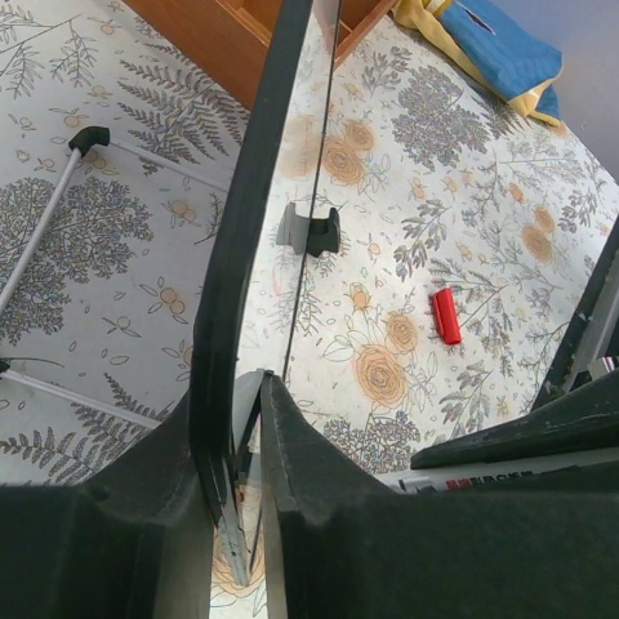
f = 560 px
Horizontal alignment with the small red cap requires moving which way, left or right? Right.
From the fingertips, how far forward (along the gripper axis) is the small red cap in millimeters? ~172 mm.
